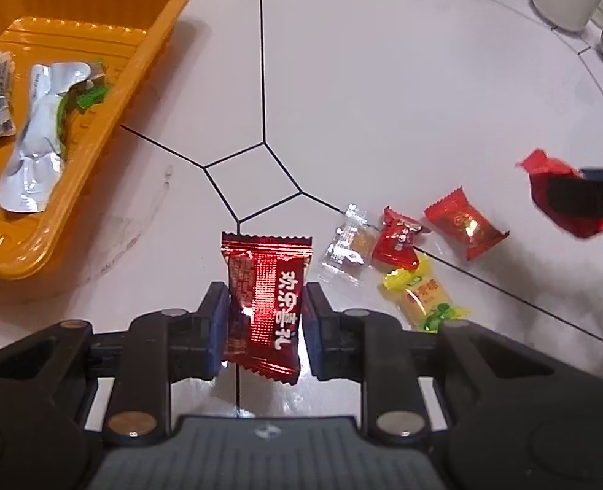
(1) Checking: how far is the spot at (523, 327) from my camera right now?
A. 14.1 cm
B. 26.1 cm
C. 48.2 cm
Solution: B
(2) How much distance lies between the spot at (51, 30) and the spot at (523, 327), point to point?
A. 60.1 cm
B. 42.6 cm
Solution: B
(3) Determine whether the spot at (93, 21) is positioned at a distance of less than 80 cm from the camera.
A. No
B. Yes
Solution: B
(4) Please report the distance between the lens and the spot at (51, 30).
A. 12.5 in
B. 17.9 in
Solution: A
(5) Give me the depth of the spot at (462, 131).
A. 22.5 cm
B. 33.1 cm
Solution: B
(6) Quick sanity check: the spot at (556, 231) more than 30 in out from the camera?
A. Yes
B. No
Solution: B
